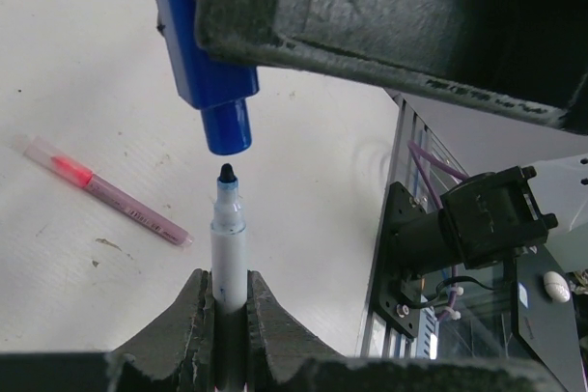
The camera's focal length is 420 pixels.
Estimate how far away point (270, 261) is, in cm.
35.3
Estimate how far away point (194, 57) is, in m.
0.07
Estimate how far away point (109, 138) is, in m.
0.30
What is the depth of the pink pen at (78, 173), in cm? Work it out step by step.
Physical size: about 13.0 cm
Endpoints: (17, 137), (191, 241)
Size in pixels = sqrt((191 - 17)^2 + (241 - 137)^2) = 203 px
Depth = focal length * physical size / size in pixels = 420 * 13.0 / 203 = 26.9 cm
